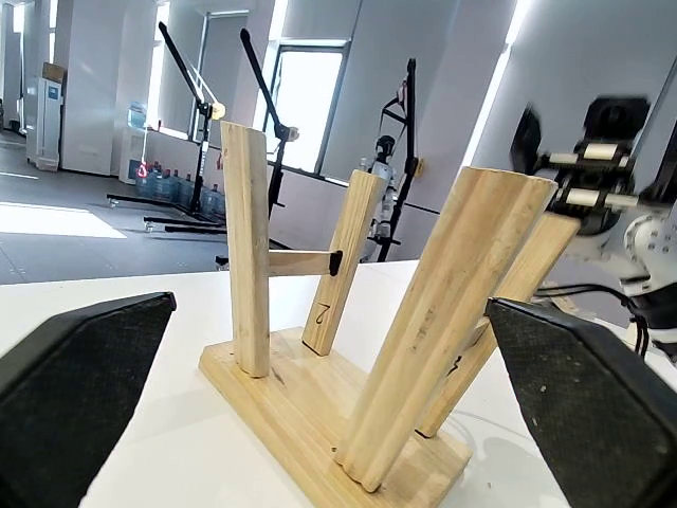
is the point at (292, 397) more distant from the lens than the point at (89, 442)
Options: Yes | No
Yes
how far is the point at (266, 362) from the point at (292, 397) in real life
Options: 3.9 centimeters | 6.4 centimeters | 2.3 centimeters
3.9 centimeters
What's the distance from my viewpoint to the point at (366, 470)?
Options: 20.6 centimeters | 11.1 centimeters
20.6 centimeters
Calculate the distance from the point at (89, 442) to the point at (58, 336).
Options: 3.7 centimeters | 2.4 centimeters
2.4 centimeters
Find the difference in distance from the camera, the point at (266, 362) versus the point at (58, 336).
Options: 47.7 centimeters | 10.1 centimeters | 22.0 centimeters | 103.5 centimeters
22.0 centimeters
Along the viewing direction, how far away is the point at (436, 296)?
Options: 17.4 centimeters | 34.0 centimeters | 66.6 centimeters | 130.5 centimeters
17.4 centimeters
Tell me how far into the scene the point at (564, 352) sits, measured from the camera.
Options: 6.8 centimeters | 11.4 centimeters | 4.1 centimeters
6.8 centimeters
